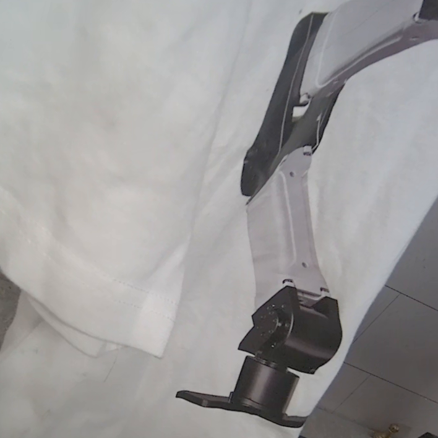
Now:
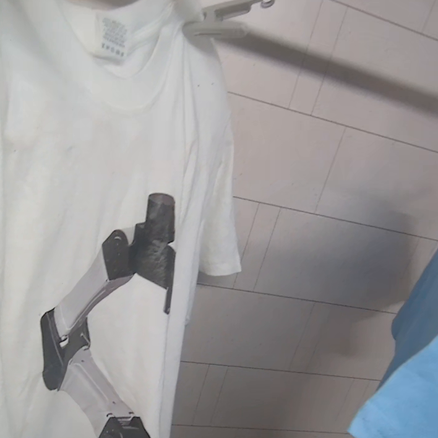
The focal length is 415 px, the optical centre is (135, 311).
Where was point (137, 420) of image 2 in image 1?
[330, 304]
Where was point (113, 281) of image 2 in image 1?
[424, 24]
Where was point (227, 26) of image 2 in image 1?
out of view
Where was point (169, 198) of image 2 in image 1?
out of view
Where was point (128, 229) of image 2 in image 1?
out of view
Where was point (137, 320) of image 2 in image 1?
[416, 126]
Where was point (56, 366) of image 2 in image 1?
[269, 152]
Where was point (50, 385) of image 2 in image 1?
[245, 184]
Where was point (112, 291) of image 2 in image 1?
[410, 46]
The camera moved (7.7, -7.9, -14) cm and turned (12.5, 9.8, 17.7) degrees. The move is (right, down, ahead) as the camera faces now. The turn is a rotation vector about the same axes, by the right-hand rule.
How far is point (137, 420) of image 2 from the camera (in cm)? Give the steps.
Same point in image 1: (330, 304)
Lens distortion: small, but non-square pixels can throw off triangulation
Depth by eye: about 41.9 cm
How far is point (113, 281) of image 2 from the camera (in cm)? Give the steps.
Same point in image 1: (424, 24)
Lens distortion: small, but non-square pixels can throw off triangulation
Depth by eye: about 36.5 cm
